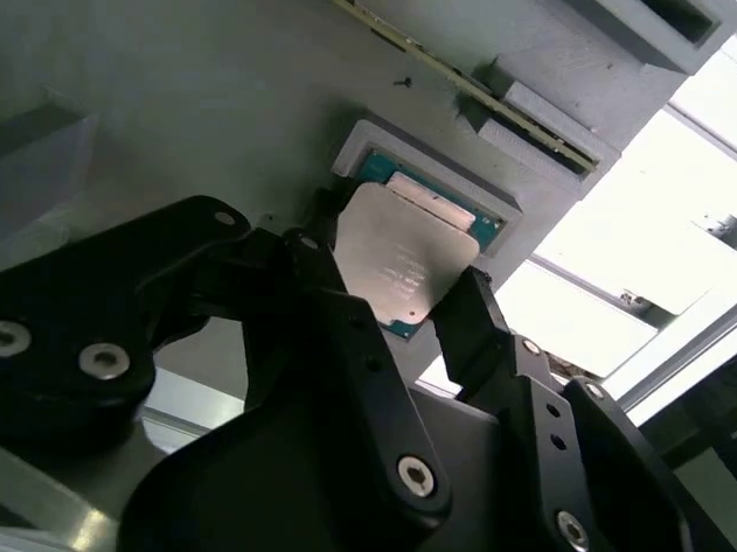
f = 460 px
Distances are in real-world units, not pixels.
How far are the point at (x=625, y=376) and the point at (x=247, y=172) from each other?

17.6 cm.

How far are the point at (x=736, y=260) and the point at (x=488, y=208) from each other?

10.3 cm.

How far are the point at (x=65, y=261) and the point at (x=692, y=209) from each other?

18.3 cm.

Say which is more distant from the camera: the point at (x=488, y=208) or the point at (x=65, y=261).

The point at (x=488, y=208).

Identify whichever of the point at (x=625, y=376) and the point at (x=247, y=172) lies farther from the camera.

The point at (x=625, y=376).

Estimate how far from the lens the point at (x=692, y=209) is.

15.9 cm.

